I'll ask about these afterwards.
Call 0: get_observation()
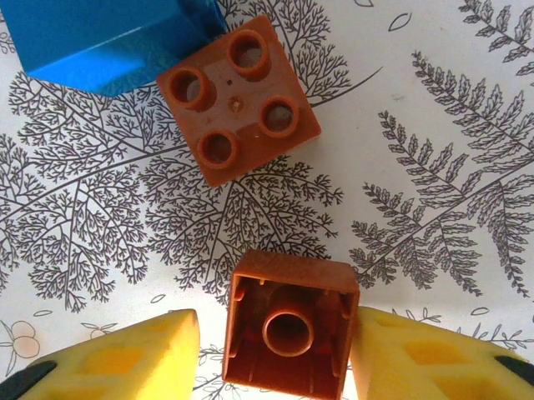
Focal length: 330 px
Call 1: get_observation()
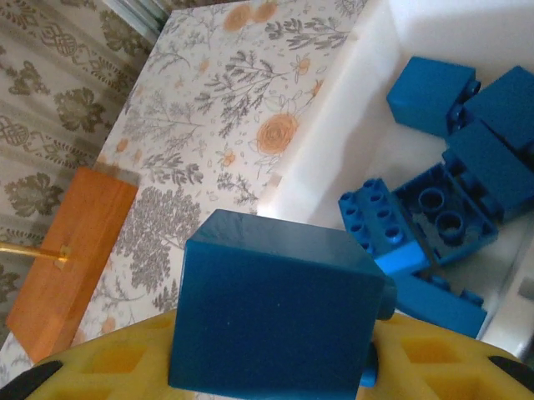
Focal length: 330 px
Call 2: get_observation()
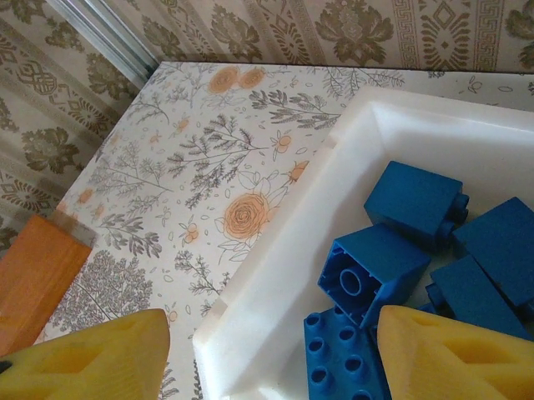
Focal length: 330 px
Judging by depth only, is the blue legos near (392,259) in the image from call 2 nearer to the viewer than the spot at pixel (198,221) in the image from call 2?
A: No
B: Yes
B
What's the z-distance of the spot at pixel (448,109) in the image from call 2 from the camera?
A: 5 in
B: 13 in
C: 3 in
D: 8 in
A
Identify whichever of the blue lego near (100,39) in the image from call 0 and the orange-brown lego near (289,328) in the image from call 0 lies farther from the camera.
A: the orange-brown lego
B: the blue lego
A
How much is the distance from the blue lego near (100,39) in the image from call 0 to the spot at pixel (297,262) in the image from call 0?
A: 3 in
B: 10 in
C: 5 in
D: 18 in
A
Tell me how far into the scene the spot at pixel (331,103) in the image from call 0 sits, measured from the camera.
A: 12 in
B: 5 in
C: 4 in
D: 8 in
C
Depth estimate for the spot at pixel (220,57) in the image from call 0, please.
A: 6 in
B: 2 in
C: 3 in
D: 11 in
C
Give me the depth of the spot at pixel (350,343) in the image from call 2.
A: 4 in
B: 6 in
B
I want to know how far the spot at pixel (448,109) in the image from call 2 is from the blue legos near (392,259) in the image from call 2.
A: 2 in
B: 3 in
B
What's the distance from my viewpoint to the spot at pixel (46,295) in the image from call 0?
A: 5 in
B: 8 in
A
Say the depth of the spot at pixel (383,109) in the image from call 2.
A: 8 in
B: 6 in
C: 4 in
B
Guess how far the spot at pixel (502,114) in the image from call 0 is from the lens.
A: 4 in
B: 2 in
A
